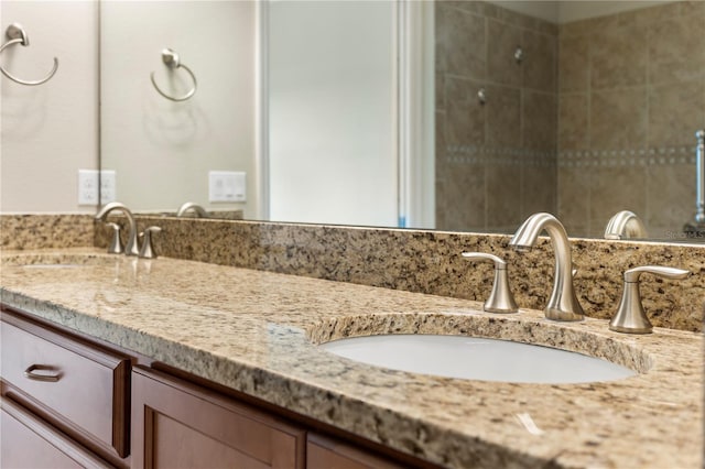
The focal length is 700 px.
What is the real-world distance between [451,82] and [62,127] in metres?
1.48

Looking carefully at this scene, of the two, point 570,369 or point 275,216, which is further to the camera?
point 275,216

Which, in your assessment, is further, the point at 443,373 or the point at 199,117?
the point at 199,117

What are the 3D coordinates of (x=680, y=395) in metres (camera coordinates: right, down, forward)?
(0.30, 0.15, 0.65)

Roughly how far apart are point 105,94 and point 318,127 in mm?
1058

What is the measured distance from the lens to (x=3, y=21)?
211 cm

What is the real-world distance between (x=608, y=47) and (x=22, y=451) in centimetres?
125

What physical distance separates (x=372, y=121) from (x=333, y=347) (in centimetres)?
60

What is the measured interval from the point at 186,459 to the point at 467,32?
842 millimetres

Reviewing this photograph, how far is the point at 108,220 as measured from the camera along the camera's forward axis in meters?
2.27

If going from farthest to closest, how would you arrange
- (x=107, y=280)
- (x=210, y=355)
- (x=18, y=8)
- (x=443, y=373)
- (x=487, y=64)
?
1. (x=18, y=8)
2. (x=107, y=280)
3. (x=487, y=64)
4. (x=443, y=373)
5. (x=210, y=355)

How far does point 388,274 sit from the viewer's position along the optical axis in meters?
1.37

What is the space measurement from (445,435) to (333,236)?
95 centimetres

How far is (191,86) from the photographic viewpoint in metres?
2.18

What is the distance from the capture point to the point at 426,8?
4.42 ft

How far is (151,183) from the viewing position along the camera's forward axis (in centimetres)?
225

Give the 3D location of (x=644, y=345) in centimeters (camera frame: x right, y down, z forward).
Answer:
(36, 14, 86)

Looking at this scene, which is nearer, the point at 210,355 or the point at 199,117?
the point at 210,355

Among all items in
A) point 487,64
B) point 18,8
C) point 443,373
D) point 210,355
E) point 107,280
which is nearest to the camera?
point 210,355

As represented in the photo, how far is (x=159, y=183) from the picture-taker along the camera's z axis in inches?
87.7

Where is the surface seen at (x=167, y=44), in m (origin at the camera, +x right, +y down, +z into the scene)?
(-0.59, -0.60, 2.24)

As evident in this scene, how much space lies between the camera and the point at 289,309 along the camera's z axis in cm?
112

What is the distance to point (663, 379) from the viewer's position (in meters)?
0.71
